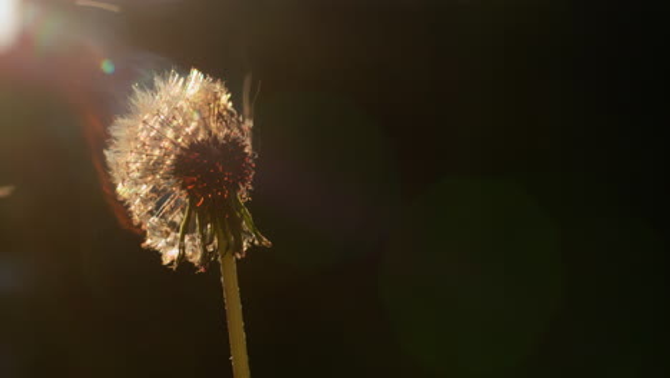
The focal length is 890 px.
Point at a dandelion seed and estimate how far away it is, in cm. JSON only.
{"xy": [186, 169], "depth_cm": 17.9}
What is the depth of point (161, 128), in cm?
18.7
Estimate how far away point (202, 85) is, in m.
0.187
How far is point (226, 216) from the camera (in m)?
0.178
